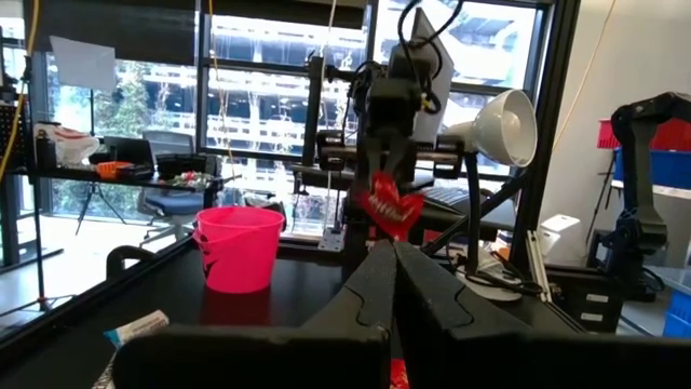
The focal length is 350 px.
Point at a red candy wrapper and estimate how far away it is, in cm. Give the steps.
Position in the image: (392, 210)
Opposite edges: (365, 192), (415, 221)
Size in the image = sqrt((415 - 365)^2 + (221 - 192)^2) = 58 px
Actual size: about 6.3 cm
Distance = focal length * actual size / size in the image = 350 * 6.3 / 58 = 38.0 cm
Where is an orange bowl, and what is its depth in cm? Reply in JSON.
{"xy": [106, 169], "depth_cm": 192.6}
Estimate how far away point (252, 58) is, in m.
3.294
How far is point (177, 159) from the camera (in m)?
2.144
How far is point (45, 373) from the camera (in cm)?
35.2
